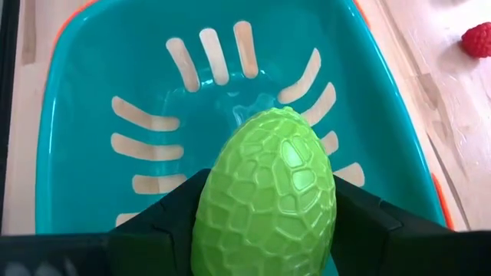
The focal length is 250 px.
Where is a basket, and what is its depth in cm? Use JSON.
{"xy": [169, 68], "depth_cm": 20.5}
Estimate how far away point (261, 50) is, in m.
0.208
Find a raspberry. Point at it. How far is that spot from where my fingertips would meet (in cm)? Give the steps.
Where the fingertips would meet: at (269, 180), depth ≈ 10.9 cm
Raspberry: at (476, 37), depth ≈ 19.9 cm
Forward = object depth - fingertip depth = 19.9 - 10.9 = 9.0 cm
Right of the fingertips ≈ 17.6 cm
Down from the fingertips ≈ -9.9 cm
Total distance = √(forward² + right² + down²) = √(9.0² + 17.6² + (-9.9)²) = 22.1 cm
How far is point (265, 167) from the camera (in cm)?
7.1
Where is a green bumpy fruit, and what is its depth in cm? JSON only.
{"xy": [263, 230], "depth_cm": 6.7}
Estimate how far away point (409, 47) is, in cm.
21.9
